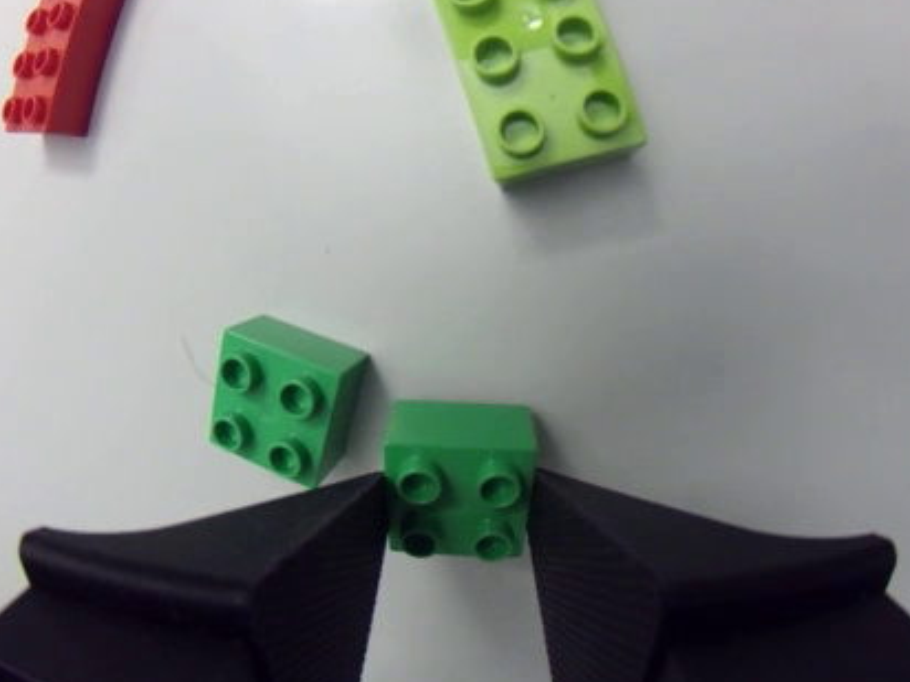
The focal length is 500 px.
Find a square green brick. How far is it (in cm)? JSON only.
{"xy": [460, 444], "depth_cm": 10.1}
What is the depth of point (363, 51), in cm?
10.7
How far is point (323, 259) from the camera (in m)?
0.120
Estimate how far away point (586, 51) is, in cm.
7.9
